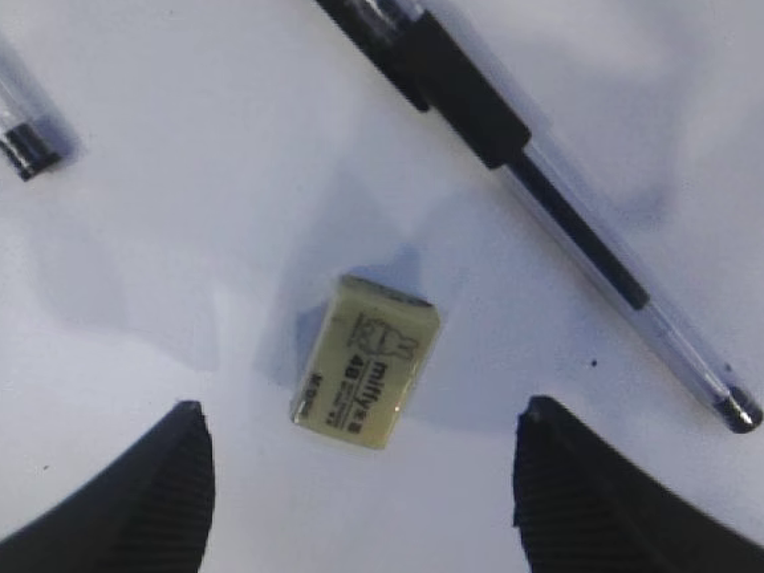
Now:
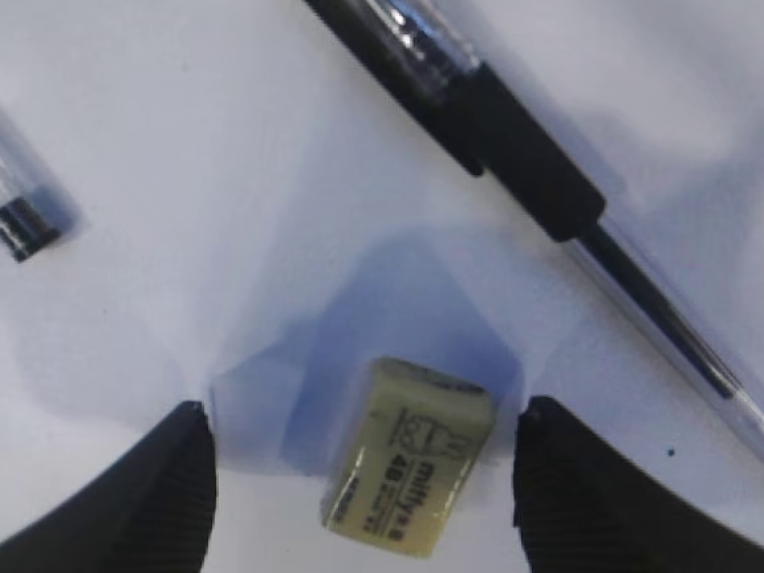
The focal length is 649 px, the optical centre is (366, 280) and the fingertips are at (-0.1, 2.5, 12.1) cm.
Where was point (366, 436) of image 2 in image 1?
[328, 339]
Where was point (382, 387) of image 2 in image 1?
[342, 296]
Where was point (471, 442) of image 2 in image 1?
[419, 344]
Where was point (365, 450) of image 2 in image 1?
[327, 351]
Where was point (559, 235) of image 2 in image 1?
[491, 163]
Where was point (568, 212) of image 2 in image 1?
[498, 143]
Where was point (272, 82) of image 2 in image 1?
[247, 26]
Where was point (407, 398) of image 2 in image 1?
[364, 304]
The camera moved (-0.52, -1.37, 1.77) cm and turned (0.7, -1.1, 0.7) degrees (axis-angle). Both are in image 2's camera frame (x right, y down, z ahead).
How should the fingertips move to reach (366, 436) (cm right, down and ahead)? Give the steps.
In image 1: (328, 339)
Lens distortion: small
With the camera's turn undone = (328, 339) rotated by (-0.7, 1.1, -0.7) degrees = (341, 347)
Disparity in y = 347 - 436 = -89 px
Pixels from centre = 347 - 280 = 67 px
Depth = (focal length * move down - pixels from centre * move ahead) / disparity = (649 * (-1.37) - 67 * 1.77) / (-89) = (-889.13 - 118.59) / (-89) = -1007.72 / (-89) = 11.3 cm
Right of the camera = (x - centre x) * depth / focal length = (366 - 366) * 11.3 / 649 = 0.0 cm
Down from the camera = (y - centre y) * depth / focal length = (436 - 280) * 11.3 / 649 = 2.7 cm
From the fingertips = (right, down, depth) - fingertips = (0.0, 2.7, 11.3) - (-0.1, 2.5, 12.1) = (0.1, 0.2, -0.8) cm
Is that point where the fingertips would close? yes
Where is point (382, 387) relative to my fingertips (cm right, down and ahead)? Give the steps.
In image 1: (342, 296)
Lens distortion: small
With the camera's turn undone = (342, 296) rotated by (-0.7, 1.1, -0.7) degrees = (355, 304)
Disparity in y = 304 - 387 = -83 px
Pixels from centre = 304 - 280 = 24 px
Depth = (focal length * move down - pixels from centre * move ahead) / disparity = (649 * (-1.37) - 24 * 1.77) / (-83) = (-889.13 - 42.48) / (-83) = -931.61 / (-83) = 11.2 cm
Right of the camera = (x - centre x) * depth / focal length = (382 - 366) * 11.2 / 649 = 0.3 cm
Down from the camera = (y - centre y) * depth / focal length = (387 - 280) * 11.2 / 649 = 1.8 cm
From the fingertips = (right, down, depth) - fingertips = (0.3, 1.8, 11.2) - (-0.1, 2.5, 12.1) = (0.4, -0.7, -0.9) cm
Is that point where the fingertips would close? maybe
